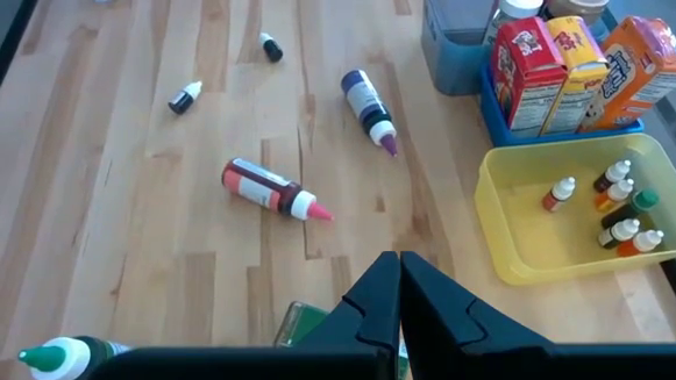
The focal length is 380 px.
(1) left or right: which way does the small bottle at 251,181 go to reach the purple-tipped bottle at 363,98?
Solution: Right.
(2) Which horizontal direction in the frame leads the yellow bin at 543,248 to the purple-tipped bottle at 363,98?
Solution: Left.
(3) right or left: where does the tiny dark bottle at 270,45 have to go to get to the yellow bin at 543,248?
Solution: Right.
(4) In the frame, which way do you look from the purple-tipped bottle at 363,98 to find the yellow bin at 543,248: down or up?
Solution: Down.
(5) Does the small bottle at 251,181 come in wider than 5 centimetres?
Solution: No.
(6) is the purple-tipped bottle at 363,98 more than 5 centimetres across
Solution: No.
(7) To reach the purple-tipped bottle at 363,98 in this image, which way should the small bottle at 251,181 go vertically?
Solution: Up.
